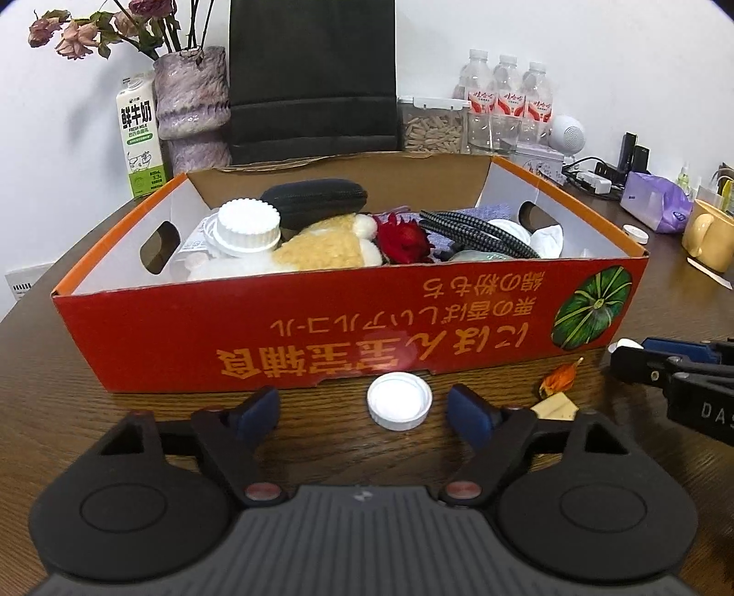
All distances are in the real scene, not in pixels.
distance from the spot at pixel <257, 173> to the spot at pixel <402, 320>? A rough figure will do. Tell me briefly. Estimated: 10 in.
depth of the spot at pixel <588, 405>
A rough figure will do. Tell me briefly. Approximately 6 in.
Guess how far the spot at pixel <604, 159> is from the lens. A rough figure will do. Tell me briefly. It's 24 in away.
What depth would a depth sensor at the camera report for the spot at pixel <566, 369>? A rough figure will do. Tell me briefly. Roughly 6 in from the viewpoint.
